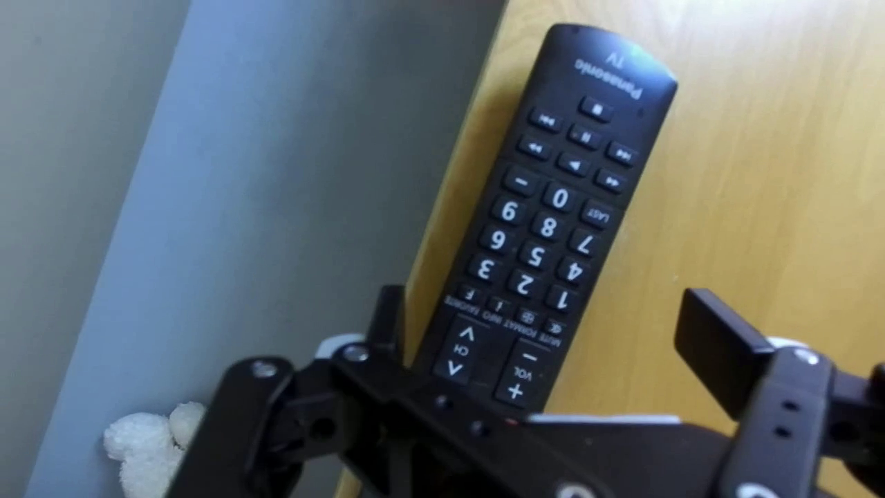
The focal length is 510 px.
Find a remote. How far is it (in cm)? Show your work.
Position in the image: (600, 88)
Edge pixels: (483, 193), (610, 245)
Apparent span = √((610 - 483)² + (245 - 193)²) = 137 px
Physical span ≈ 4.8 cm
Depth = focal length · physical span / apparent span = 510 · 4.8 / 137 = 17.9 cm
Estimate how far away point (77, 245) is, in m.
0.358
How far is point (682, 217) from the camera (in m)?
0.207
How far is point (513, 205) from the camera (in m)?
0.169
